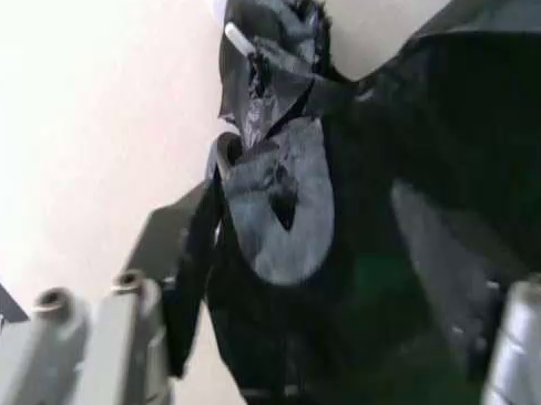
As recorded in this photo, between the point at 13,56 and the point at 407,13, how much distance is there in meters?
0.396

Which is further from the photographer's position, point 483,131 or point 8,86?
point 8,86

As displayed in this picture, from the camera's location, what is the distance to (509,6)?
0.174m

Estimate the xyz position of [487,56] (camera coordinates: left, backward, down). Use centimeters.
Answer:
(-10.7, -17.7, -5.4)

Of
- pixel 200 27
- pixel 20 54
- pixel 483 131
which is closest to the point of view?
pixel 483 131

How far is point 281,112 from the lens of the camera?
21.4 centimetres

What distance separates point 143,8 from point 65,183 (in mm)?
231

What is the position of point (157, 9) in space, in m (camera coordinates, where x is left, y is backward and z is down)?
(0.091, -0.288, -0.117)

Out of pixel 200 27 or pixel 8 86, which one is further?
pixel 8 86

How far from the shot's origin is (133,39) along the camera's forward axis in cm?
30.9

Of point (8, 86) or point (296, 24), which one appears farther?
point (8, 86)

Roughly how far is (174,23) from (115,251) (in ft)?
0.844

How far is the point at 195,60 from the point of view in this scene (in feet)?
0.962

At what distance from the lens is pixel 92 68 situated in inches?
13.49

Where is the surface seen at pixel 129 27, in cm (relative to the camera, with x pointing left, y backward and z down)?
(12.2, -30.6, -11.3)

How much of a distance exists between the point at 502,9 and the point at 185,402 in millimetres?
525

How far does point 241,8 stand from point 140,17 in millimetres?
120

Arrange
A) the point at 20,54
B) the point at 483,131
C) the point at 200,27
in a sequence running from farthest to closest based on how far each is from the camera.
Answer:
1. the point at 20,54
2. the point at 200,27
3. the point at 483,131

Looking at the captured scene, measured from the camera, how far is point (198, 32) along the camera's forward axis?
0.282 m

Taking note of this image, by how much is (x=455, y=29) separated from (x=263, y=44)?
10.3 cm

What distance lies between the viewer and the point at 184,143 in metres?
0.334

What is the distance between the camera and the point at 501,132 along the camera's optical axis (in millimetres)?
181

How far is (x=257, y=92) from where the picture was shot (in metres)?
0.214
